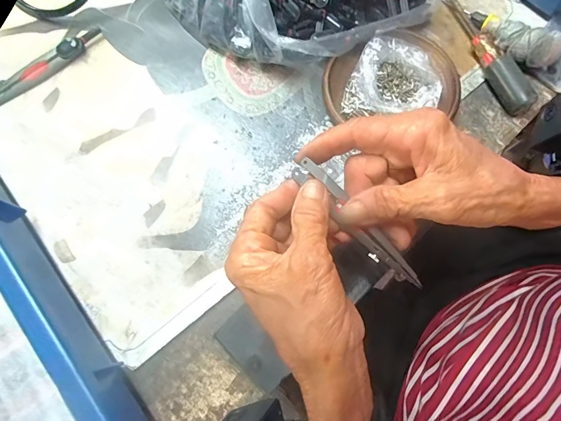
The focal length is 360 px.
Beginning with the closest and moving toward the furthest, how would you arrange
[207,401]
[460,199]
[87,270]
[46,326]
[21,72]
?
[460,199], [46,326], [207,401], [87,270], [21,72]

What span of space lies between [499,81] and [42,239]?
41.0 cm

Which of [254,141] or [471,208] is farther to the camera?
[254,141]

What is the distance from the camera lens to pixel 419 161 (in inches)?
7.82

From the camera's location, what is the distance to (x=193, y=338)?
11.09 inches

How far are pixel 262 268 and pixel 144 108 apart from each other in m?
0.22

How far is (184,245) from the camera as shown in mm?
301

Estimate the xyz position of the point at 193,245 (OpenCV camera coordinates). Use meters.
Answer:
(-0.070, 0.028, 0.300)

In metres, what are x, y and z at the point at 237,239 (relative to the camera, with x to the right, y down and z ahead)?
(-0.024, 0.016, 0.205)

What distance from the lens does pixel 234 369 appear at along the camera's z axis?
0.27 m

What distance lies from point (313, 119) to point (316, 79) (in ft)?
0.14

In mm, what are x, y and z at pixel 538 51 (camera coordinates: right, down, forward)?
(221, -136, 295)

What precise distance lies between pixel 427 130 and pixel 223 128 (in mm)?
190

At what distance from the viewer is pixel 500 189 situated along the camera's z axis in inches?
7.26

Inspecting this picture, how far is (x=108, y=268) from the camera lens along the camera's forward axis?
0.989 feet

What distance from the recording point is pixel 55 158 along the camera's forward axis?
1.076 feet

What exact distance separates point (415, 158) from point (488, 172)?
38mm

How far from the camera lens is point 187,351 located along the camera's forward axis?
0.917ft

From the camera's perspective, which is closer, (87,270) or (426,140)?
(426,140)

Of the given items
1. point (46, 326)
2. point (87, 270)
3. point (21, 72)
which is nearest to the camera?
point (46, 326)

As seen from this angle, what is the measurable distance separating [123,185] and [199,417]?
19.3 centimetres

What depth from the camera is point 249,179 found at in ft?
1.02

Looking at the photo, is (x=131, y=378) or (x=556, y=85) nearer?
(x=131, y=378)
